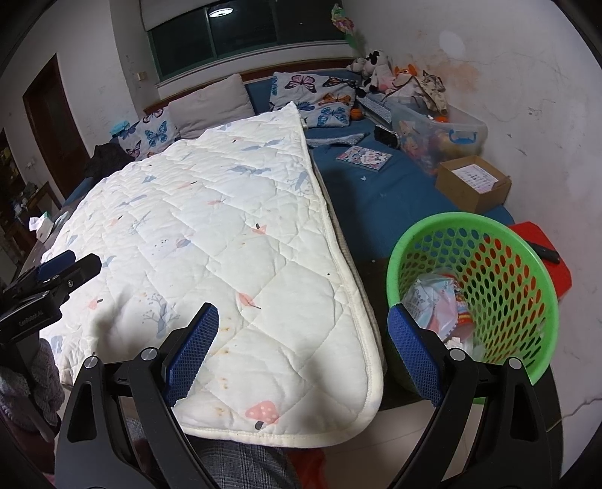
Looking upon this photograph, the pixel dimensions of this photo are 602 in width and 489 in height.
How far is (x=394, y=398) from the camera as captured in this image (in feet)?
1.103

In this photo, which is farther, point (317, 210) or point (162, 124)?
point (162, 124)

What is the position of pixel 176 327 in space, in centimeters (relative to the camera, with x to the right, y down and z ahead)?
(-12.6, 8.4, 19.5)

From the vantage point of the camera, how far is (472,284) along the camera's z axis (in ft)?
1.116

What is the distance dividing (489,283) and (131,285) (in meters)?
0.557

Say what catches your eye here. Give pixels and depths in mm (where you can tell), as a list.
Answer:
- white quilt (211,226): 294 mm
- blue bed sheet (391,192): 777 mm
- green perforated basket (527,260)
- red stool (558,276)
- cardboard box (472,182)

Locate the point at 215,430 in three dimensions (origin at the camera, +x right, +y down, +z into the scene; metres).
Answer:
(-0.070, 0.149, 0.129)

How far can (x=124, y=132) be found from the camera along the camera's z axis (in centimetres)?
134.4

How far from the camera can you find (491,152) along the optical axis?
0.668m

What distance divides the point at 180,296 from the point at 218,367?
3.74 inches

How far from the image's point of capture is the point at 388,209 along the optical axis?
719 mm

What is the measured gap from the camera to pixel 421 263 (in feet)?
1.098

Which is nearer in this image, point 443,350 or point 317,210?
point 443,350

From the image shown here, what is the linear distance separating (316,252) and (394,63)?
1648mm

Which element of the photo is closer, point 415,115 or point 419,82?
point 415,115

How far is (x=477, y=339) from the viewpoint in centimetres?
33.2

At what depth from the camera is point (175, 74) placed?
1743mm

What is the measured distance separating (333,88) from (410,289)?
151.9 cm
